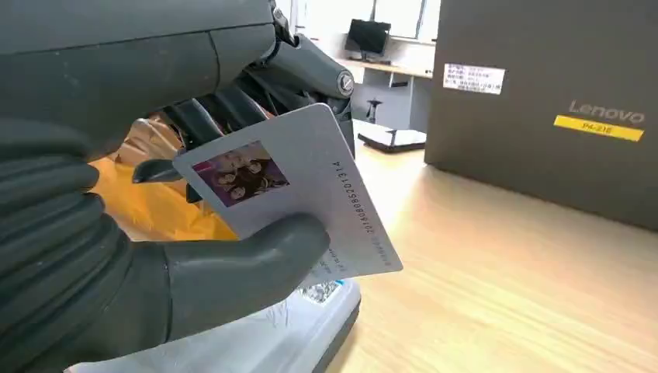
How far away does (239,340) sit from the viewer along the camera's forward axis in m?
0.15

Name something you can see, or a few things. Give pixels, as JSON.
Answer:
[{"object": "white card", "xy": [303, 194]}, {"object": "sensor", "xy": [271, 343]}]

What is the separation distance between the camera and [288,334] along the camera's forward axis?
15.7 centimetres

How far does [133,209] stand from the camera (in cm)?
25.3

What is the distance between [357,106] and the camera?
247.8 centimetres

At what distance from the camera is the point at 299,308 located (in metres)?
0.17
